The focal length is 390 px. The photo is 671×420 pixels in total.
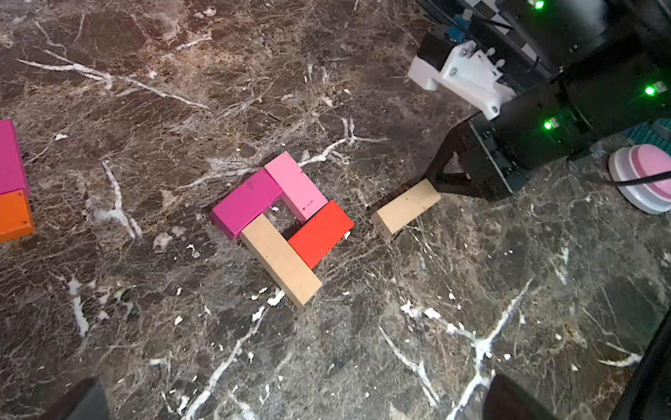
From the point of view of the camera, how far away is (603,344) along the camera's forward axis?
1.411 feet

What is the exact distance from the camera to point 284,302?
321 mm

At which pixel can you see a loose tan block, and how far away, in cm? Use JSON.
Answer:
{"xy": [405, 209], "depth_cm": 38.5}

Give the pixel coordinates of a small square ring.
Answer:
(282, 226)

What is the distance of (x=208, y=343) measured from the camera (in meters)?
0.287

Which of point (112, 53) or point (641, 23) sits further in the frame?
point (112, 53)

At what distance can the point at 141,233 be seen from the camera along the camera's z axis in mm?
297

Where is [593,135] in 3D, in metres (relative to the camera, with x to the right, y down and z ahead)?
(0.179, -0.051, 0.294)

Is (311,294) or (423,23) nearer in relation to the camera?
(311,294)

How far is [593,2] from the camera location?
0.243m

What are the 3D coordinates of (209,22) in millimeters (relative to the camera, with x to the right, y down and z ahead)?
(-141, -196, 405)

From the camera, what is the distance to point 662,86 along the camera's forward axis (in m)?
0.256

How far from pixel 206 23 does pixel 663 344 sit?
0.581m

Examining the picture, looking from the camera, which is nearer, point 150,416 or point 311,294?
point 150,416

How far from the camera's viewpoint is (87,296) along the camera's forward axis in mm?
266

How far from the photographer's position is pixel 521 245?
44.3cm

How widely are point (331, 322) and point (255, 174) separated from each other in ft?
0.441

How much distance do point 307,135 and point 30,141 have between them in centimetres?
24.5

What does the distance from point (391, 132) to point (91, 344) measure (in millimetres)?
338
